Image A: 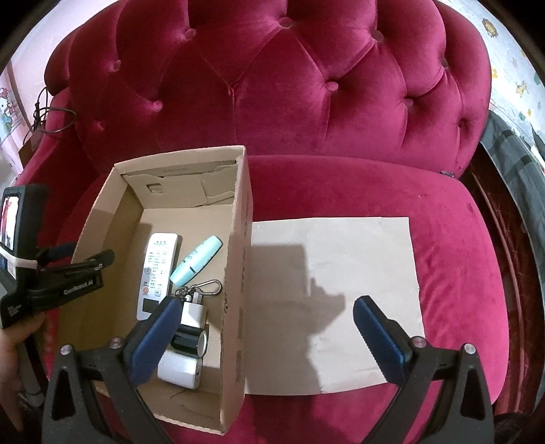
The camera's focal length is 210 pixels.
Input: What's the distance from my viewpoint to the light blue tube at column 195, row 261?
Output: Roughly 10.5 inches.
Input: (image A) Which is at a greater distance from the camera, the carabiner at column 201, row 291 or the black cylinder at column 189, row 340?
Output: The carabiner.
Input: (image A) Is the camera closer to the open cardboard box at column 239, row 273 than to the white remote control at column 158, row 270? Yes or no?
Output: Yes.
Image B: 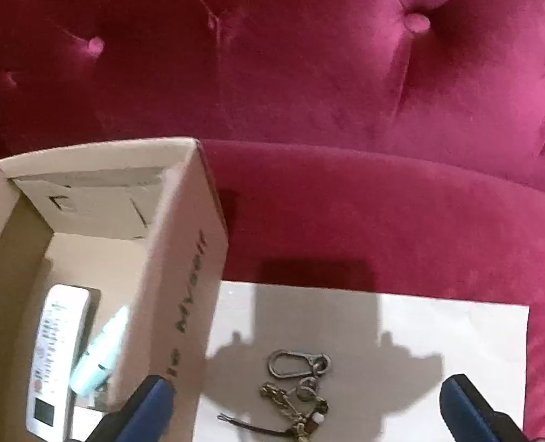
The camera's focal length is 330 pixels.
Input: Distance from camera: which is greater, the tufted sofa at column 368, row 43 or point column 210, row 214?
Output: The tufted sofa at column 368, row 43.
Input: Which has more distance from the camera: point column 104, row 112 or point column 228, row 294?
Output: Point column 104, row 112.
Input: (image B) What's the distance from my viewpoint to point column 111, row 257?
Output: Roughly 11.3 inches.
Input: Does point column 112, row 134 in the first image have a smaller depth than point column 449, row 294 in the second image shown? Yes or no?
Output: No.
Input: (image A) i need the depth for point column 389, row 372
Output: Roughly 2.5 inches.
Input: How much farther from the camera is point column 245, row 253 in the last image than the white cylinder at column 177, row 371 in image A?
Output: 3.3 inches.
